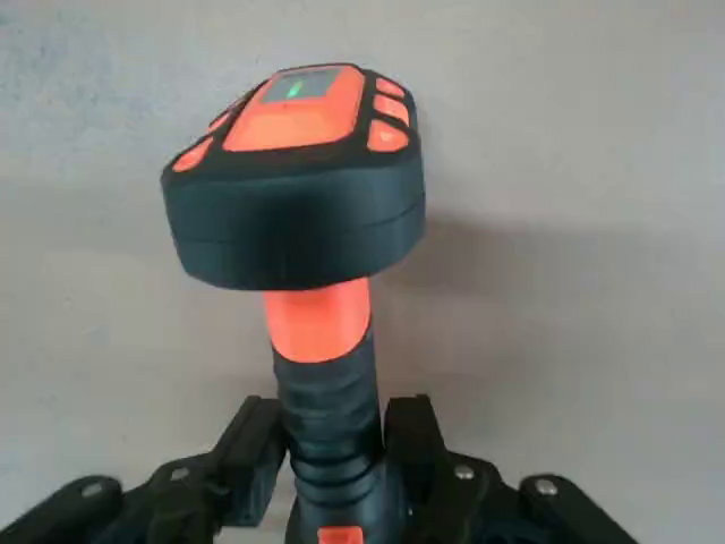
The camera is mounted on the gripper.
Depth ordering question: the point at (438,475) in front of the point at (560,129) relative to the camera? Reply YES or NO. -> YES.
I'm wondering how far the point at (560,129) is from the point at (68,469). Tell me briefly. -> ~0.284 metres
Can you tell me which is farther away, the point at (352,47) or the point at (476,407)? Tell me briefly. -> The point at (476,407) is the more distant one.
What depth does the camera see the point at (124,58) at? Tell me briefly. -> Around 0.179 metres.
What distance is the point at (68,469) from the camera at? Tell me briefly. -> Somewhere near 0.222 metres.
